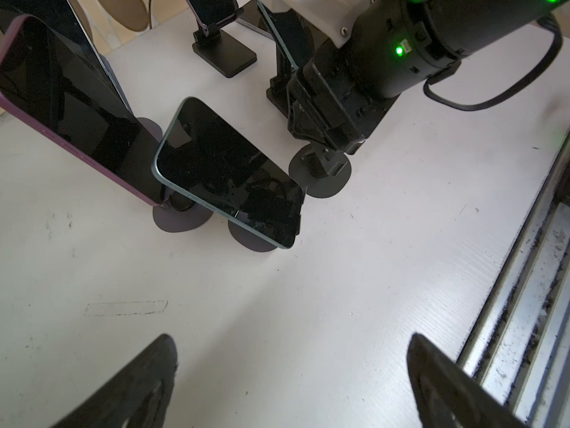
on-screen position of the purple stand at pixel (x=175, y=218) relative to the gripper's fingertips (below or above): Above
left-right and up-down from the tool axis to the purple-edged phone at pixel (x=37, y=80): Left 161 millimetres; up 87 millimetres
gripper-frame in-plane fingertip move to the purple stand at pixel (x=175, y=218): Left 147 millimetres; down 62 millimetres
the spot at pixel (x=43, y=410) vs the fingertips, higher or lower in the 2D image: Lower
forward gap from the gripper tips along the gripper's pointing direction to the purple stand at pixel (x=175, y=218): 215 millimetres
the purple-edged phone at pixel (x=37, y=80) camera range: 156 millimetres
